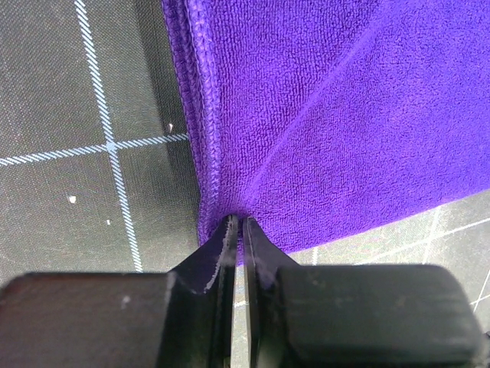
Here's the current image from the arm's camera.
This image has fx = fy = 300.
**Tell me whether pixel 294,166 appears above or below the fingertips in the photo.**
above

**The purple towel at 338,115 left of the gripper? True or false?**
false

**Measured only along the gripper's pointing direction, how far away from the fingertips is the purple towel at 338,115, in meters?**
0.034 meters

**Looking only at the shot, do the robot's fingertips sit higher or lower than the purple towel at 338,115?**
lower

